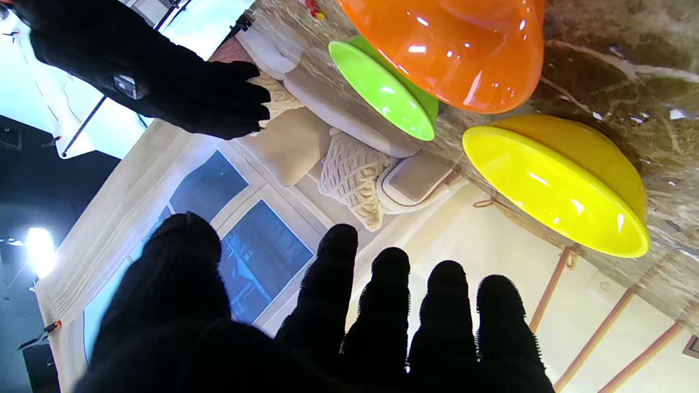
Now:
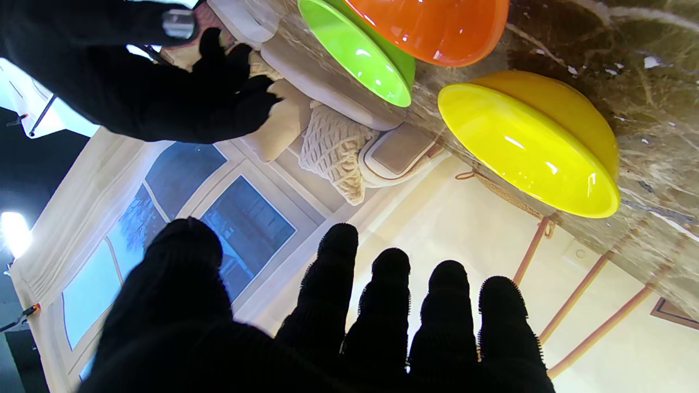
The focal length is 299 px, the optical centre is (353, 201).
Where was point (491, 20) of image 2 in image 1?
[525, 77]
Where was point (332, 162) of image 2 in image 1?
[350, 188]
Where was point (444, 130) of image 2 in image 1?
[462, 158]
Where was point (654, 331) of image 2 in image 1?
[687, 369]
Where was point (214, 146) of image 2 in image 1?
[236, 170]
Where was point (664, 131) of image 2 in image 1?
[691, 175]
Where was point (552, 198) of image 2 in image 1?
[579, 235]
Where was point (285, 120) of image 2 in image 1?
[306, 147]
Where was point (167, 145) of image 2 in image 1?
[192, 168]
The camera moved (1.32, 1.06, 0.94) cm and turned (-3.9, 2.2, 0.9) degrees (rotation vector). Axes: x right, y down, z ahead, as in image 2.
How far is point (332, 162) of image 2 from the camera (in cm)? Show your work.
Match in image 1: (350, 188)
Lens distortion: small
Without the rotation = (350, 188) rotated by (3.9, -2.2, -0.9) degrees = (338, 168)
Parallax in x = 338 − 332 = 6 px, too small to triangulate
Depth by eye ≈ 64.4 cm
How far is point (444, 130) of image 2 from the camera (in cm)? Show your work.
Match in image 1: (462, 158)
Lens distortion: small
Without the rotation = (462, 158) rotated by (3.9, -2.2, -0.9) degrees = (450, 136)
Parallax in x = 450 − 444 = 6 px, too small to triangulate
Depth by eye ≈ 48.3 cm
